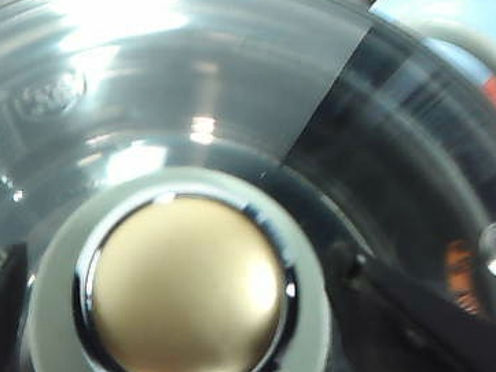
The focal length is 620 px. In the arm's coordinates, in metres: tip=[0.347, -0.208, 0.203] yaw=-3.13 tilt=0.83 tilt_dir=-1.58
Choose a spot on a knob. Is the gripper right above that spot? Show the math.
Knob: at (183, 301)
Going straight down, the gripper lands at: (179, 261)
Error right in the image ≈ 0.000 m
Error up in the image ≈ -0.009 m
Image right, in the arm's axes = (cos(yaw), sin(yaw)) = (cos(-3.13), sin(-3.13)) = (-1.000, -0.012)
Image up, in the arm's axes = (-sin(yaw), cos(yaw)) = (0.012, -1.000)
Move = error right * image right + error up * image up = 0.000 * (-1.000, -0.012) + (-0.009) * (0.012, -1.000) = (0.000, 0.009) m
New position = tip + move = (0.347, -0.208) + (0.000, 0.009) = (0.347, -0.199) m
Distance to move = sqrt(0.000^2 + 0.009^2) = 0.009 m
Lined up (within 0.02 m)? 0.009 < 0.02, so yes
